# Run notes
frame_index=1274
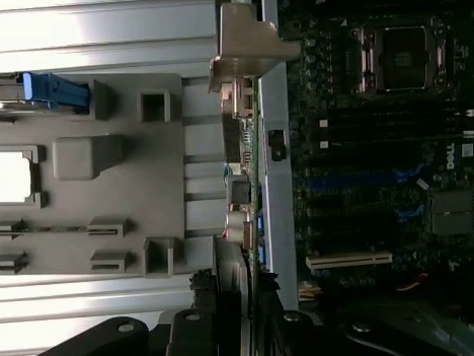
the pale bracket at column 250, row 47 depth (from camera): 0.125 metres
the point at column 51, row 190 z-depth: 0.400 metres
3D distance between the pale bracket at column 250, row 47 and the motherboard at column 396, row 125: 0.321 metres
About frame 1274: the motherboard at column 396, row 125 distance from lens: 0.406 metres
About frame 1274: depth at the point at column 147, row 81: 0.396 metres
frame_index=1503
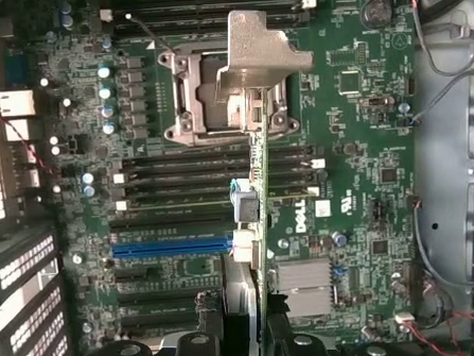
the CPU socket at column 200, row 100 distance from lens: 0.315 metres
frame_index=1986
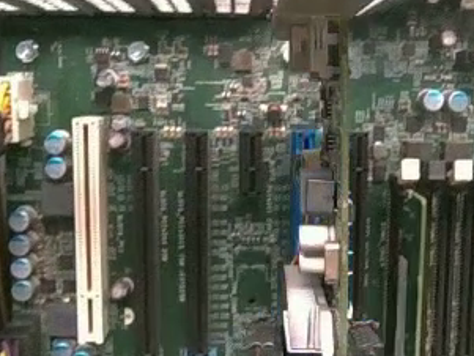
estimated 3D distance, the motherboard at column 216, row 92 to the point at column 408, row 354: 0.130 metres
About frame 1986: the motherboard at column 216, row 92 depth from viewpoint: 0.241 metres
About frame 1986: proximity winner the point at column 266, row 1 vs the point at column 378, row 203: The point at column 266, row 1
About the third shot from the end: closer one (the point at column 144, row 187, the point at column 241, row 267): The point at column 241, row 267
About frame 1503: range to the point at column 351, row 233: 0.339 metres
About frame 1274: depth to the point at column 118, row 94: 0.395 metres
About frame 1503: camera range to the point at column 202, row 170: 0.321 metres
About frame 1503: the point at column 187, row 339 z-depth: 0.108 metres
